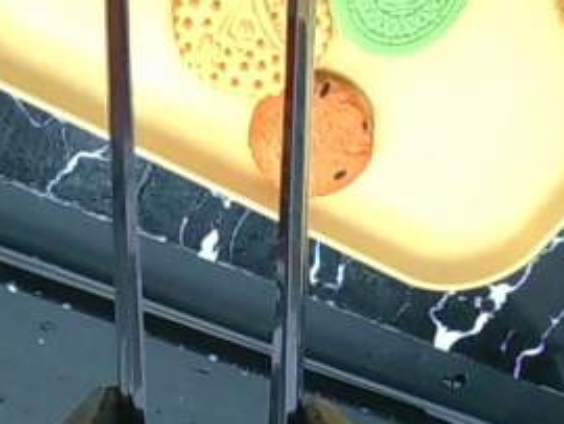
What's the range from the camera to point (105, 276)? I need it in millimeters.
328 mm.
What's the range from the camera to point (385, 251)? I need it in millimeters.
299 mm.
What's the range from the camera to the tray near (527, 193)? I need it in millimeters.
295 mm.
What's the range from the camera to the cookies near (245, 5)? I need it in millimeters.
243 mm.
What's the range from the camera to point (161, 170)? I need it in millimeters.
285 mm.
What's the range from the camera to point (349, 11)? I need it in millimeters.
241 mm.
